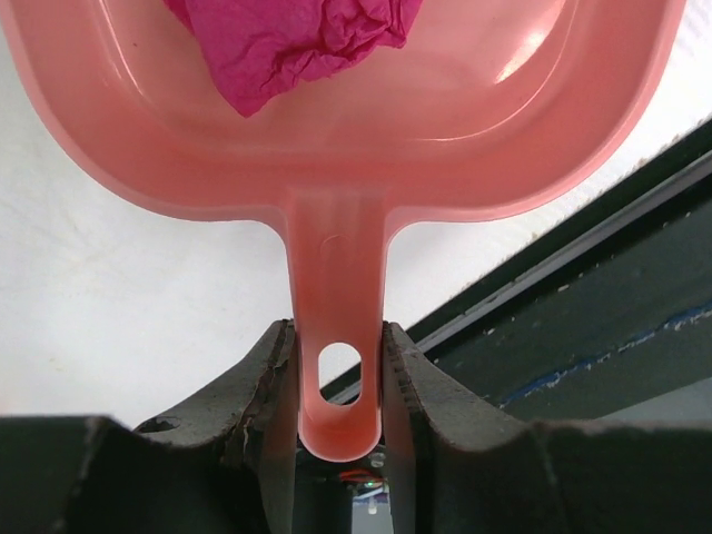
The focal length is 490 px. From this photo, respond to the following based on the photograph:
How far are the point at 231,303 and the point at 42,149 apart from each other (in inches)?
4.00

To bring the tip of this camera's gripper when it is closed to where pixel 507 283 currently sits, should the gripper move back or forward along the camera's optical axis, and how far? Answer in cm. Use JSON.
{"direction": "forward", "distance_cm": 7.7}

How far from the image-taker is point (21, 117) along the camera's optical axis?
0.161 m

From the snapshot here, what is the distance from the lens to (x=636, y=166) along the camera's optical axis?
16.6 cm

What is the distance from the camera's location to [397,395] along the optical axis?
0.295 ft

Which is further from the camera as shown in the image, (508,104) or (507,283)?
(507,283)

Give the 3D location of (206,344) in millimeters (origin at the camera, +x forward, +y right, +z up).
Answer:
(265, -81, -42)

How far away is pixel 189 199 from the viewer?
123 mm

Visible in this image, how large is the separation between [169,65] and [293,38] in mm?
41

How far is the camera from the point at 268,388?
0.091 m

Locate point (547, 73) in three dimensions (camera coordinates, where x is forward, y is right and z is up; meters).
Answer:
(0.132, 0.052, 0.052)

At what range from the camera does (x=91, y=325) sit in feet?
0.837

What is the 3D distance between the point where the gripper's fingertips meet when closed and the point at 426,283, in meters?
0.078

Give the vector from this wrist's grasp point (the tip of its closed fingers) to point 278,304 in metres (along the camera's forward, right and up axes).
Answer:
(0.086, -0.035, 0.002)

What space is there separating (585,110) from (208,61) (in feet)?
0.309

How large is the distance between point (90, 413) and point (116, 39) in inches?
11.70

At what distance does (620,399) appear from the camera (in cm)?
29.6

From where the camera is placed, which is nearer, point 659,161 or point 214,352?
point 659,161

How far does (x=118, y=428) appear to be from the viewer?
0.035 m

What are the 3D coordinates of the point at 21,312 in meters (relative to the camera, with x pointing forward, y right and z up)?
(0.249, -0.173, -0.023)

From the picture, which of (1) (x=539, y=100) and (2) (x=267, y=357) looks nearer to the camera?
(2) (x=267, y=357)

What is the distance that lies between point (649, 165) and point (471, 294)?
0.295 feet

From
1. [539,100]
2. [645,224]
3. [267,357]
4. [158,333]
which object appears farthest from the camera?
[158,333]

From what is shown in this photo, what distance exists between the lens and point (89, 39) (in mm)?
123

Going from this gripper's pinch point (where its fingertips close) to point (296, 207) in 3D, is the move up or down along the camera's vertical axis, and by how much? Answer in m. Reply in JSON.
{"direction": "up", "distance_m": 0.035}

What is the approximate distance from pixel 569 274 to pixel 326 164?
14.0cm

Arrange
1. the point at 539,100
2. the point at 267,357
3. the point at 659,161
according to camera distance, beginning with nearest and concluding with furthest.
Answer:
the point at 267,357
the point at 539,100
the point at 659,161
